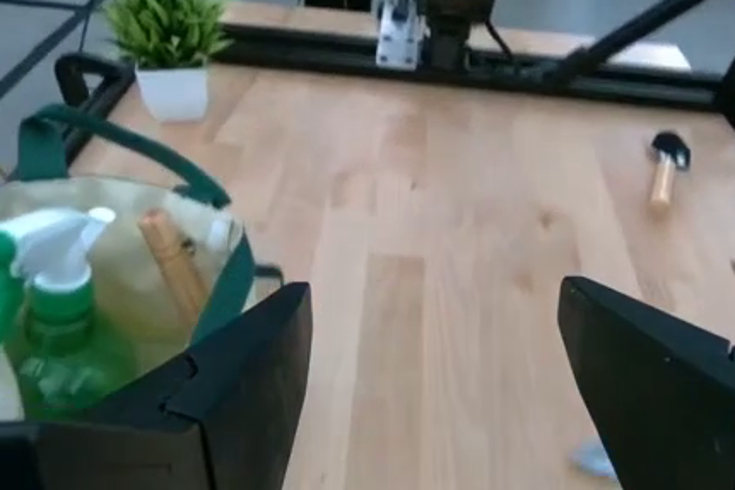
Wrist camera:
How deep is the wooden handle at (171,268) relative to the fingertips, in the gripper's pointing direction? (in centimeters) Something like 17.9 centimeters.
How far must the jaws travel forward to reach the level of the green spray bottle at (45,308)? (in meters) Still 0.149 meters.
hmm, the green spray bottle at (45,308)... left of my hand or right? From what I can see, left.
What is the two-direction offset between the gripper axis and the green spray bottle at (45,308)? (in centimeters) The gripper should go 18.2 centimeters to the left and 9.2 centimeters down.
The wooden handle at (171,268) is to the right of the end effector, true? no
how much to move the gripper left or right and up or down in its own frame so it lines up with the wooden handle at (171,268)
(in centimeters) The alignment correction needed for the wooden handle at (171,268) in gripper coordinates is 12.7 centimeters to the left and 8.4 centimeters down.
